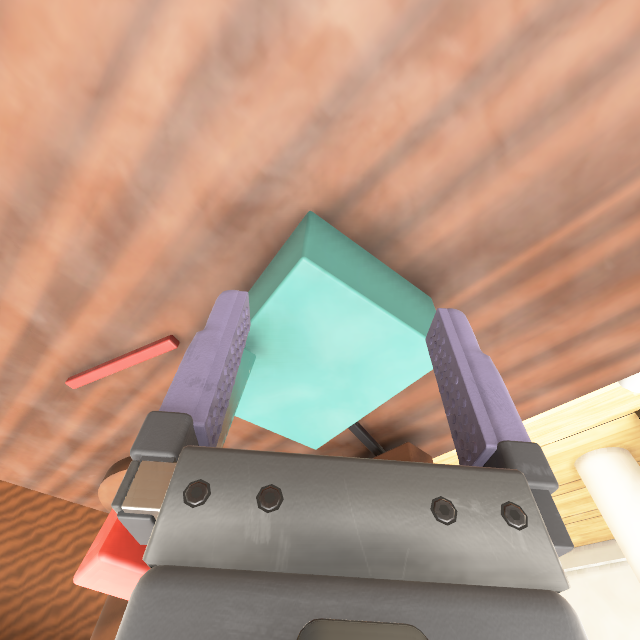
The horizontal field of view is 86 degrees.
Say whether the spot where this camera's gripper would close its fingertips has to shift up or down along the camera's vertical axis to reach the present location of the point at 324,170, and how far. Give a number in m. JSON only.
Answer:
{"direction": "up", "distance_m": 0.084}

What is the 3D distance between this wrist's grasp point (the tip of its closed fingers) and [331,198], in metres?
0.105

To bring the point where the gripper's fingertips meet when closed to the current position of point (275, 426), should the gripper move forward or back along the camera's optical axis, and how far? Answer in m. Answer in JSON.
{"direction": "forward", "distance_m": 0.127}

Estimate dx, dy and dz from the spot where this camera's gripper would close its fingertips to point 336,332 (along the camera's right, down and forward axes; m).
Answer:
(0.001, 0.009, 0.065)

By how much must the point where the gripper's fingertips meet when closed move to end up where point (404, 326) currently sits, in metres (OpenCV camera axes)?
(0.039, 0.005, 0.060)

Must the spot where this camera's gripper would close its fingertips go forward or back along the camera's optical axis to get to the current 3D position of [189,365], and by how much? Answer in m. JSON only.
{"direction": "back", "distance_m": 0.035}

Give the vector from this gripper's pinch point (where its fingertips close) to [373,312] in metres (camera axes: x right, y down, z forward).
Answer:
(0.021, -0.003, 0.055)

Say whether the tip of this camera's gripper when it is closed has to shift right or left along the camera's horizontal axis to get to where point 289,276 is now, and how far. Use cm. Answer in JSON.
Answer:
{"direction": "left", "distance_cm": 2.3}

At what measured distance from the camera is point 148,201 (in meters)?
0.211

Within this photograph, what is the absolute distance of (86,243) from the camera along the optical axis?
0.232 metres

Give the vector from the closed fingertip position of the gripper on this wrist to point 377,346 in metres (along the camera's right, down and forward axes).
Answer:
(0.026, 0.017, 0.071)

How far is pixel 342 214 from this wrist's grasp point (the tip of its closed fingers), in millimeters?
104

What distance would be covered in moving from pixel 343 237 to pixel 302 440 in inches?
6.25

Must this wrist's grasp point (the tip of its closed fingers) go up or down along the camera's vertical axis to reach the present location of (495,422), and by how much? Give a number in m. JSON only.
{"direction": "down", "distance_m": 0.028}

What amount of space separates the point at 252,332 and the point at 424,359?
0.341ft

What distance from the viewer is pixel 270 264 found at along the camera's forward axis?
0.752 feet

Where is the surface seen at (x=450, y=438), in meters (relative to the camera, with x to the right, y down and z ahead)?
(0.140, 0.127, 0.367)

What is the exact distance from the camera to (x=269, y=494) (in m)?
0.061

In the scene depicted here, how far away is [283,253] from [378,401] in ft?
0.386

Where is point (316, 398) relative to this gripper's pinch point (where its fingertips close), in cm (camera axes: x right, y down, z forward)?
(-1.0, 5.5, 10.4)
